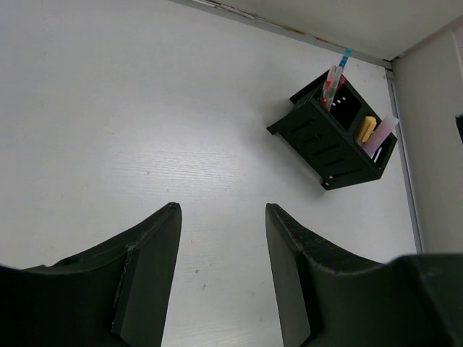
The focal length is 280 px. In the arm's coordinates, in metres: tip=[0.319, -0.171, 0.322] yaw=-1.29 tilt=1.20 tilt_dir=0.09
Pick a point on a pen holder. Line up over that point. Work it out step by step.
Pen holder: at (320, 134)
Going straight down, the gripper lands at: (139, 238)
Error right in the picture ≈ 0.273 m
Error up in the picture ≈ 0.176 m
Picture right, in the arm's axes = (cos(yaw), sin(yaw)) = (cos(-1.29), sin(-1.29)) = (0.277, -0.961)
Picture up, in the arm's axes = (-sin(yaw), cos(yaw)) = (0.961, 0.277)
Move = error right × picture right + error up × picture up = 0.273 × (0.277, -0.961) + 0.176 × (0.961, 0.277) = (0.245, -0.214) m
Goal = tip + move = (0.319, -0.171) + (0.245, -0.214) = (0.564, -0.385) m
Distance to move = √(0.245² + (-0.214)²) = 0.325 m
Lined up before the move (within 0.02 m)? 0.325 ≥ 0.02, so no
